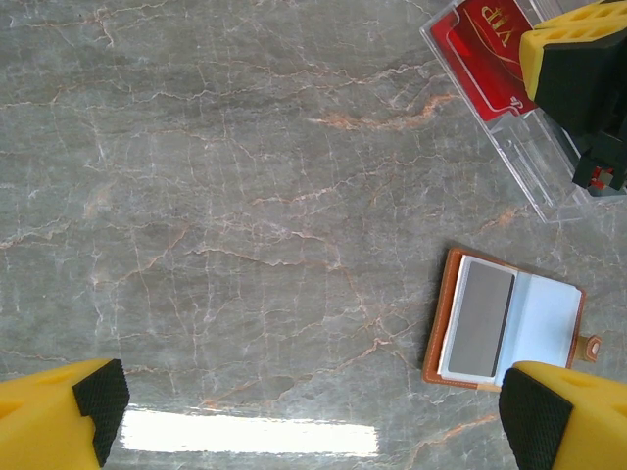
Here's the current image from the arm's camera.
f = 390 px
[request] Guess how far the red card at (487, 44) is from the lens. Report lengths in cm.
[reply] Maybe 27.1 cm.
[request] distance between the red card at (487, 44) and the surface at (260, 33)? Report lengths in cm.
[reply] Looks like 16.0 cm.
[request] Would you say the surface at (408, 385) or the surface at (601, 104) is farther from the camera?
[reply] I think the surface at (408, 385).
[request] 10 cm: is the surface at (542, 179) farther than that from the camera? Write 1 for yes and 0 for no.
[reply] 1
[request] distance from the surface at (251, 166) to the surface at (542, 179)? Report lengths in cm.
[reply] Just about 25.3 cm.
